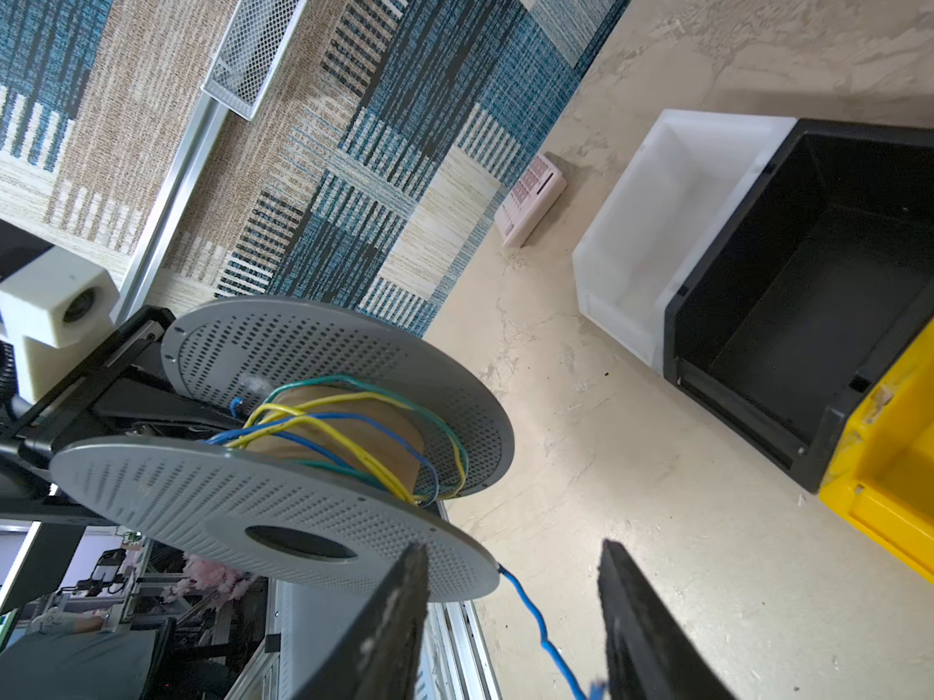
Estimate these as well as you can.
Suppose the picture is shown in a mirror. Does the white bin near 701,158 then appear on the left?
yes

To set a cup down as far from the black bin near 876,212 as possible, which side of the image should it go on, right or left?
left

